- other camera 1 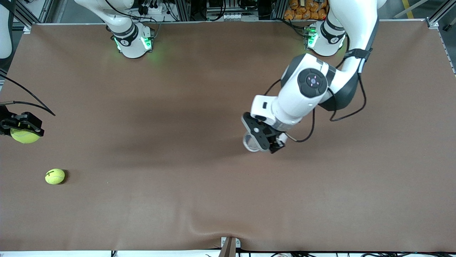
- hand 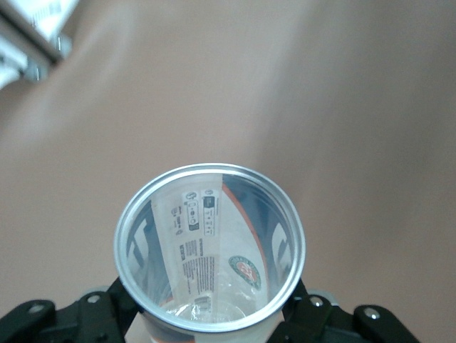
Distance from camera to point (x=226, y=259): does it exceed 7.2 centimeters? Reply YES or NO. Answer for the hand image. YES
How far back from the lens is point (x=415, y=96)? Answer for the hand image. 45.5 centimeters
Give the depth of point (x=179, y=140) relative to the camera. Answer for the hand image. 42.7 centimeters
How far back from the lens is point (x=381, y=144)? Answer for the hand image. 44.3 centimeters
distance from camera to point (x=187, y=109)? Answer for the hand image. 43.2 centimeters
